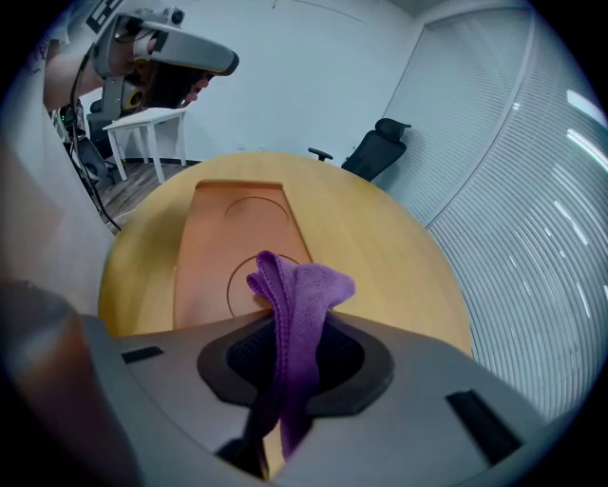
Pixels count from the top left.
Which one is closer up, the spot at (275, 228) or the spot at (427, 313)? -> spot at (275, 228)
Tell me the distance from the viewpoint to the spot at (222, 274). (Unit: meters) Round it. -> 0.13
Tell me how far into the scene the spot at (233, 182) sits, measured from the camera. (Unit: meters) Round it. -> 0.21
